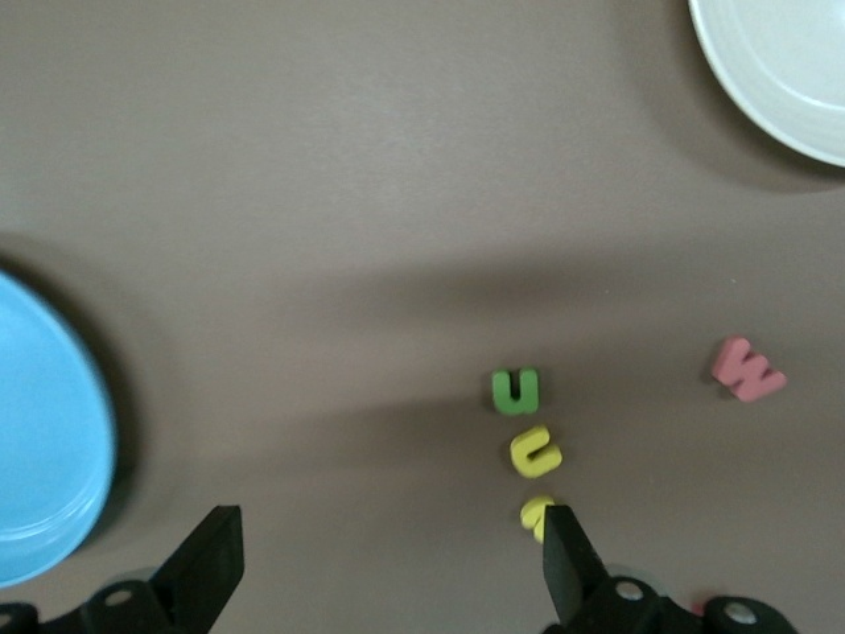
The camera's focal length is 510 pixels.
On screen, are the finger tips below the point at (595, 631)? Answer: No.
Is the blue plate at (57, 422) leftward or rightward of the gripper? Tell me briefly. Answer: Measured against the claw, the blue plate lies left.
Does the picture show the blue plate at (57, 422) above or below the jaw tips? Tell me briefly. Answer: The blue plate at (57, 422) appears above the jaw tips in the picture.
